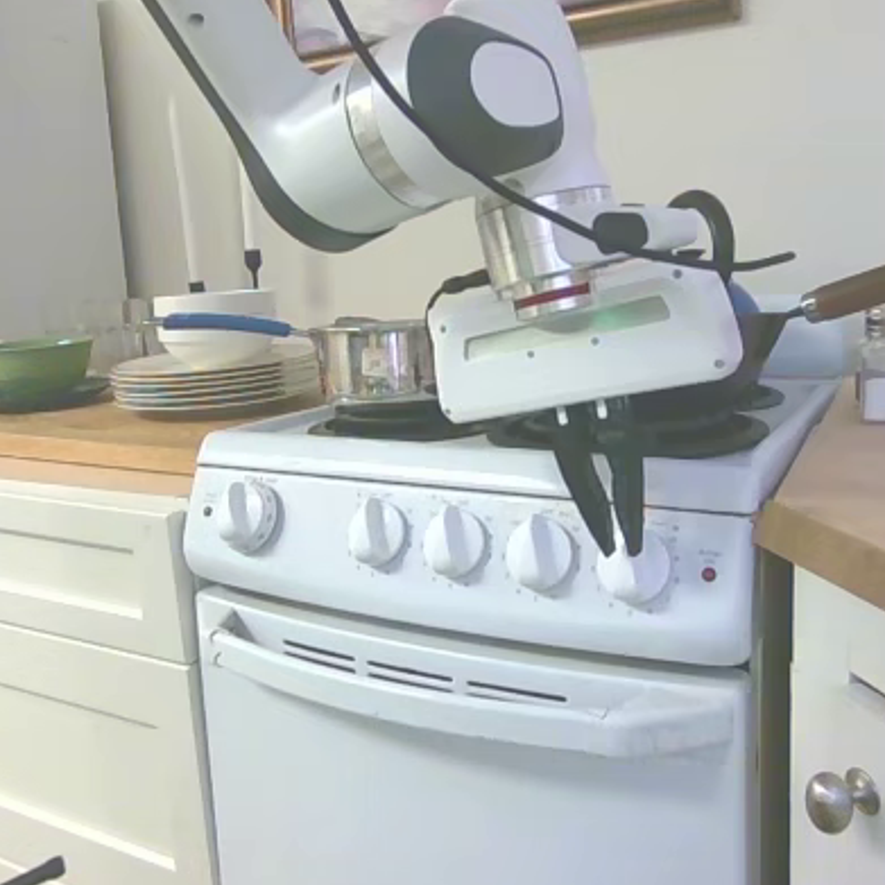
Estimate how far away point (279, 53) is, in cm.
51.4
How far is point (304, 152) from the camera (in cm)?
49.1
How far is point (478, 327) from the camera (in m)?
0.577
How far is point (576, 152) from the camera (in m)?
0.526
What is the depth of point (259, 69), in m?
0.501
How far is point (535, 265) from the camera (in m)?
0.522
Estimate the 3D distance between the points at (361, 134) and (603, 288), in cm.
16.3
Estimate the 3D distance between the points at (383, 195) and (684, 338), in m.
0.186
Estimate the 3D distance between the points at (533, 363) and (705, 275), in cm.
12.0
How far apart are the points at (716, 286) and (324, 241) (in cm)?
23.0
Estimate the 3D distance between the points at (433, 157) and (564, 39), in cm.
14.0
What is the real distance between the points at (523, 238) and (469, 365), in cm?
10.2
